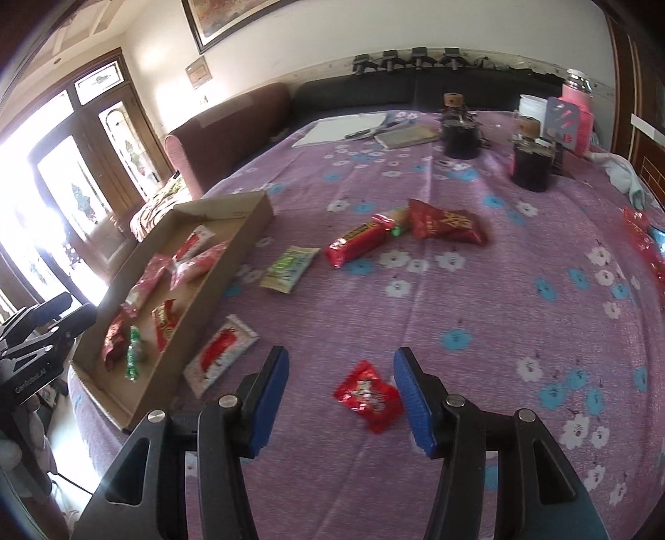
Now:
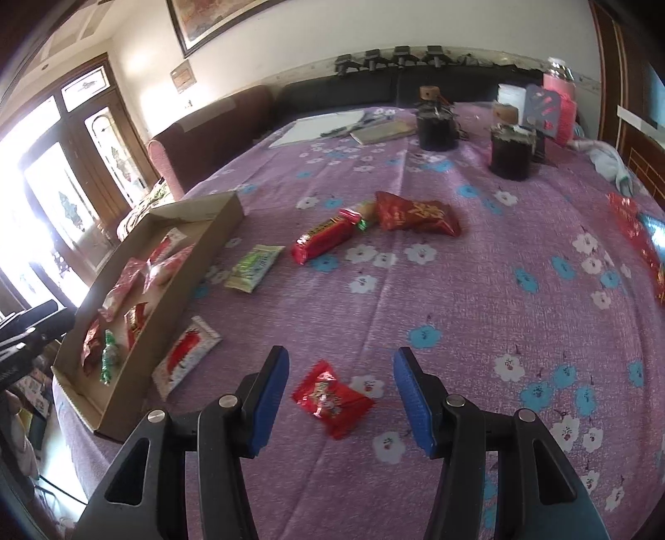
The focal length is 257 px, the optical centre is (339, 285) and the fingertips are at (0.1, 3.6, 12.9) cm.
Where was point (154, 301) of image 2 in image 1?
[185, 299]
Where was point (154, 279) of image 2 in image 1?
[183, 276]
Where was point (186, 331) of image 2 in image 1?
[221, 329]
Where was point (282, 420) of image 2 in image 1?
[322, 417]
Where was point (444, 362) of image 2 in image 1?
[473, 363]
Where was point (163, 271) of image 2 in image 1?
[193, 269]
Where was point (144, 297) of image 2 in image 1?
[171, 293]
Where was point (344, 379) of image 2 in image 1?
[384, 378]
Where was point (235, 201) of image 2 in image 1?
[265, 200]
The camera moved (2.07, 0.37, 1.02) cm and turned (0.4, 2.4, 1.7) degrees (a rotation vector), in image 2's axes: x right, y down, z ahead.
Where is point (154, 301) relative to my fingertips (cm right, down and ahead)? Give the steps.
Match in image 1: (185, 299)
Lens distortion: too large to triangulate
Depth by eye ≈ 23.3 cm
Right of the camera ≈ -20.7 cm
Down from the camera ≈ 1.8 cm
Offset = (right, down, depth) - fingertips = (-20.7, 1.8, 23.3) - (0.1, 3.6, 12.9) = (-20.8, -1.8, 10.4) cm
If I closed now, would that point be between the fingertips? no
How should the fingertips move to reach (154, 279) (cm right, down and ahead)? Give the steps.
Match in image 1: (183, 276)
Lens distortion: too large to triangulate
Depth by eye ≈ 23.7 cm
Right of the camera ≈ -21.1 cm
Down from the camera ≈ -0.8 cm
Offset = (right, down, depth) - fingertips = (-21.1, -0.8, 23.7) - (0.1, 3.6, 12.9) = (-21.2, -4.4, 10.8) cm
If I closed now, would that point be between the fingertips? no
